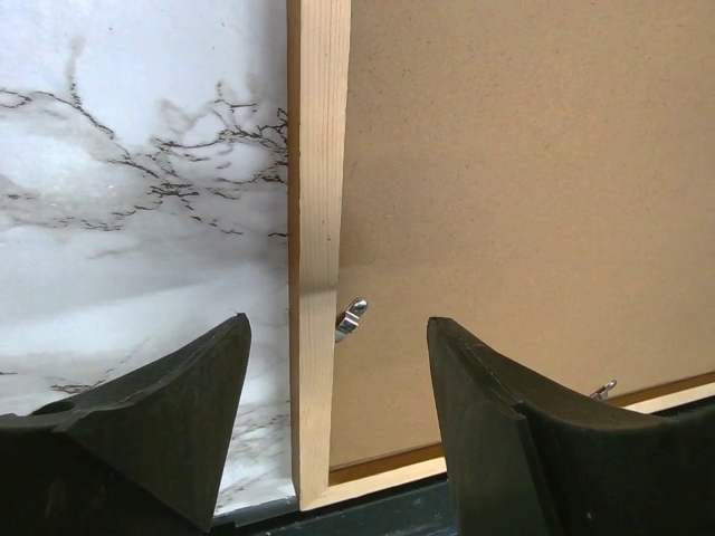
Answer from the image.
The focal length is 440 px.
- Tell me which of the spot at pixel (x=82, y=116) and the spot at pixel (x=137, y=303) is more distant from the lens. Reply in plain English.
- The spot at pixel (x=137, y=303) is further away.
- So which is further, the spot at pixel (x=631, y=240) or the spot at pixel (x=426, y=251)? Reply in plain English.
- The spot at pixel (x=631, y=240) is further away.
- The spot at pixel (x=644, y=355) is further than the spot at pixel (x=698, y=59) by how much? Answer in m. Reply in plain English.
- I'd say 0.086m.
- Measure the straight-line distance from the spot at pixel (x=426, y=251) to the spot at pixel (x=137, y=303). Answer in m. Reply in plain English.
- 0.117m
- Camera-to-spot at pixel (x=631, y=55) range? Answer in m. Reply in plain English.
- The spot at pixel (x=631, y=55) sits about 0.180m away.
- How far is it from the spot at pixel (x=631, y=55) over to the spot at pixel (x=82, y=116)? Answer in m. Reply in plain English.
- Estimated: 0.207m.
